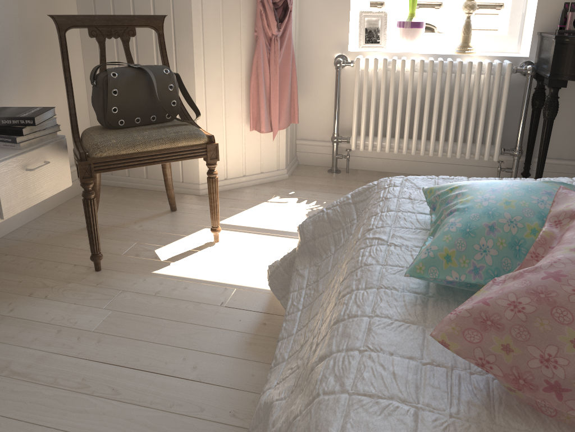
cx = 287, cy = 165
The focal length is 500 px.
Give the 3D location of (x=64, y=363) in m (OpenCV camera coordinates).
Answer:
(-0.61, 0.54, 1.35)

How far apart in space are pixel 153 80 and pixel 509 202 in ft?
4.68

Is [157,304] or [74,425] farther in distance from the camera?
[157,304]

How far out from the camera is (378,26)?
281cm

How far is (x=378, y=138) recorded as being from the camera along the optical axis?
9.04 feet

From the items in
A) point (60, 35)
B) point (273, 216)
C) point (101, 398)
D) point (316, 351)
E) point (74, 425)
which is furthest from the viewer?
point (273, 216)

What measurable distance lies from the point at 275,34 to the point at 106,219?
3.95ft

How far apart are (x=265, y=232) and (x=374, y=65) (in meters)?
1.11

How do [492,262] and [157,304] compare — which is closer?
[492,262]

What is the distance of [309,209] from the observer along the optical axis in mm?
2397

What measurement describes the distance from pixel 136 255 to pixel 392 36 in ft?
6.39

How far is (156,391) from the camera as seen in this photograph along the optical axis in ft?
4.13

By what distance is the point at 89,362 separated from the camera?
4.46ft

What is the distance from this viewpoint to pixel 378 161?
9.67 feet

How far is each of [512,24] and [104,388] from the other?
8.80 ft

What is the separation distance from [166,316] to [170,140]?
64 cm

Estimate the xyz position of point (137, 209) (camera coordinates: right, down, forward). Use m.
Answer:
(-0.72, 0.21, 2.37)

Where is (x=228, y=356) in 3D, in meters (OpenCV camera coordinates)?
(-0.16, 0.53, 1.39)

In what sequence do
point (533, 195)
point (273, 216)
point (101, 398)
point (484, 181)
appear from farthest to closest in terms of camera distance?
point (273, 216), point (101, 398), point (484, 181), point (533, 195)

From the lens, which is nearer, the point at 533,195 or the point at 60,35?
the point at 533,195

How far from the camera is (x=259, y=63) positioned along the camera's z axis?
96.9 inches

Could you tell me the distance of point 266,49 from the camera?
8.19 feet

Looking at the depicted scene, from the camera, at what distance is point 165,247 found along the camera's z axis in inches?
79.1
